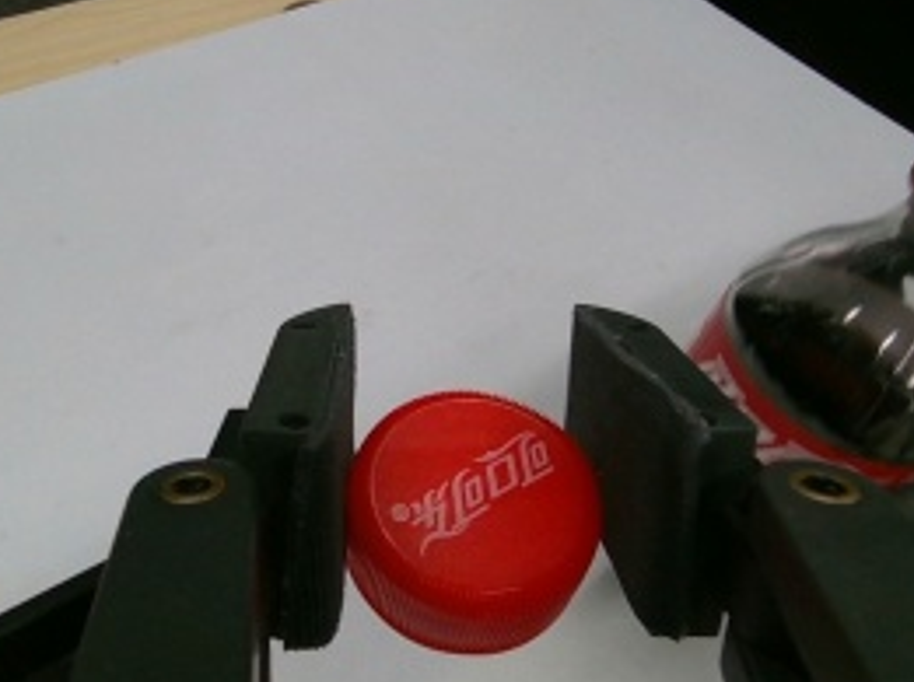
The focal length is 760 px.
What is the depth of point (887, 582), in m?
0.062
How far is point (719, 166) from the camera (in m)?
0.430
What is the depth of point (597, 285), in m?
0.363
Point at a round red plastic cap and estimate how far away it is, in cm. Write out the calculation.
Location: (471, 515)
Opposite edges: (474, 393), (474, 652)
Apparent size = 652 - 393 = 259 px
Physical size ≈ 3.2 cm
Distance = focal length × physical size / apparent size = 760 × 3.2 / 259 = 9.4 cm
